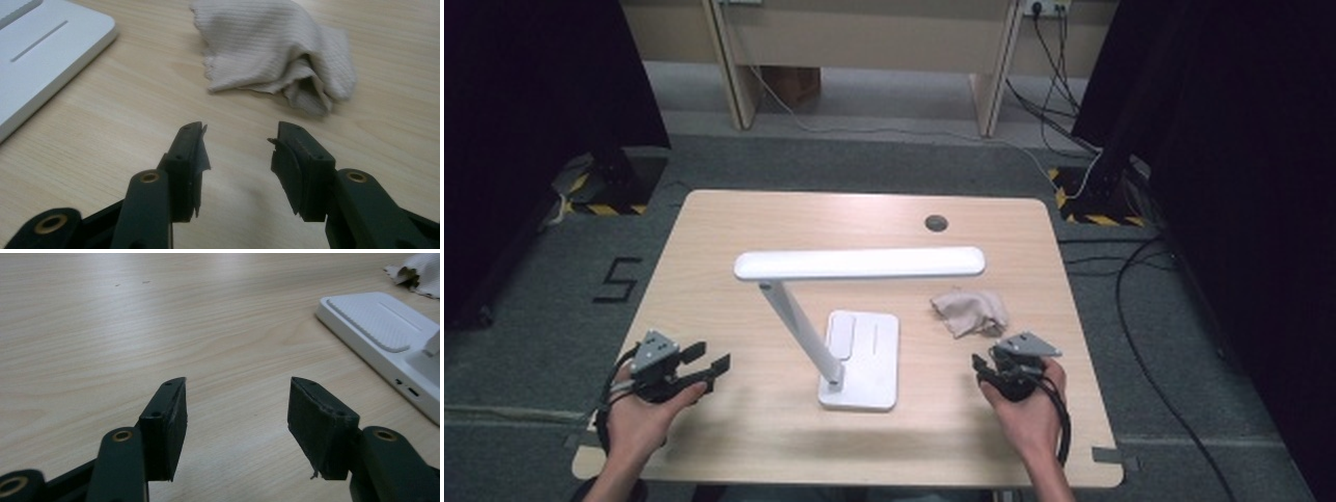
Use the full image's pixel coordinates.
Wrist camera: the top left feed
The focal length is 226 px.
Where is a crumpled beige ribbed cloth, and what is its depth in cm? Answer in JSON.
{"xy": [280, 51], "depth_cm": 15.1}
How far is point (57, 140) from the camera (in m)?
0.149
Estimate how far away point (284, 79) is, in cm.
15.8
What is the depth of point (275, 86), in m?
0.162
